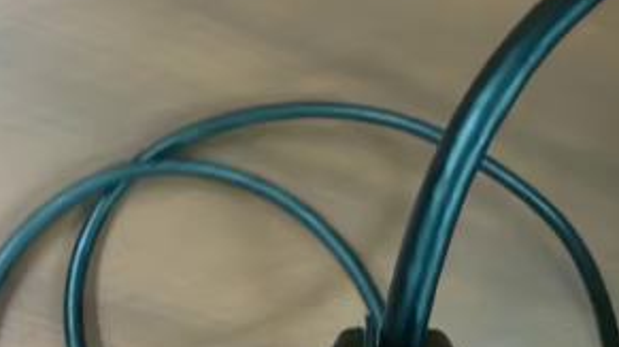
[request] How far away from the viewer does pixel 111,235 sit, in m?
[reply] 0.225 m
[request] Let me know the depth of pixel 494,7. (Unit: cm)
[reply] 27.4 cm
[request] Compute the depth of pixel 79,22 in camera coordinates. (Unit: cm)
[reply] 23.1 cm
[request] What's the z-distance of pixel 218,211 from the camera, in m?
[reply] 0.234 m
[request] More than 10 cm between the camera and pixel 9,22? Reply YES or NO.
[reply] YES
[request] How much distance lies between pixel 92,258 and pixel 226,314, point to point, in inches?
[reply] 1.8 in
